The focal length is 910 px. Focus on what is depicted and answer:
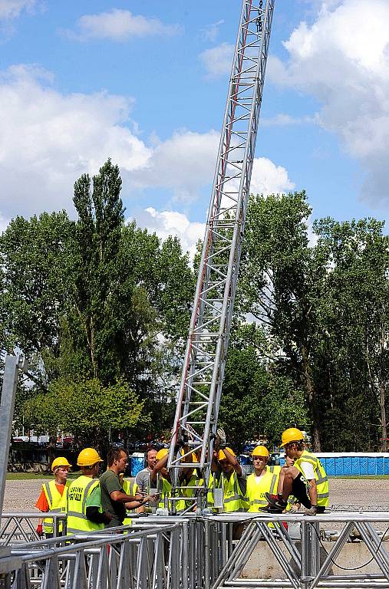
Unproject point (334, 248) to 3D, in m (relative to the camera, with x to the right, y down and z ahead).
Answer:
(9.51, -3.16, 61.78)

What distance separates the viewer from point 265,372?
58312 mm

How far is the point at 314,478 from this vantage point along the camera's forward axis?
11.4m

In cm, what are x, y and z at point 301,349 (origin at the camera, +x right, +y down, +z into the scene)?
(744, 380, 6281)

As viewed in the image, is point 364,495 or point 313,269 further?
point 313,269

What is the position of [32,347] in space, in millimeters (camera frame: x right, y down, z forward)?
(-11530, 3798, 64625)

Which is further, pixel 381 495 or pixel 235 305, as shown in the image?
pixel 235 305

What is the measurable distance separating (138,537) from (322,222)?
5453 centimetres

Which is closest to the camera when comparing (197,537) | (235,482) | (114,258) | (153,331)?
(197,537)

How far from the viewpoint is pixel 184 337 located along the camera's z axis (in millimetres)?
64188

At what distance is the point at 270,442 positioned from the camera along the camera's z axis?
55.4 meters

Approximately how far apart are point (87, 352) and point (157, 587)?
43377 mm

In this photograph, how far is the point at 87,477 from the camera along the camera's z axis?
958 cm

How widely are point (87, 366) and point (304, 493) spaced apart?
1651 inches

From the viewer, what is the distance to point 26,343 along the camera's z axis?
210ft

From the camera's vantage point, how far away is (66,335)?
54969 mm

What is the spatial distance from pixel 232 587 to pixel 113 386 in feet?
135

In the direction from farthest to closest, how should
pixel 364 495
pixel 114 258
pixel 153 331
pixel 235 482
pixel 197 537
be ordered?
pixel 153 331 > pixel 114 258 > pixel 364 495 > pixel 235 482 > pixel 197 537

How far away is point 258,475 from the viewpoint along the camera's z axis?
1271 cm

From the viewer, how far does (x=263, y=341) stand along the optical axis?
6147 centimetres

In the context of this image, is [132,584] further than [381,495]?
No

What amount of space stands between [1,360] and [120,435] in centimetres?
982

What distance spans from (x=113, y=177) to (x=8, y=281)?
51.4ft
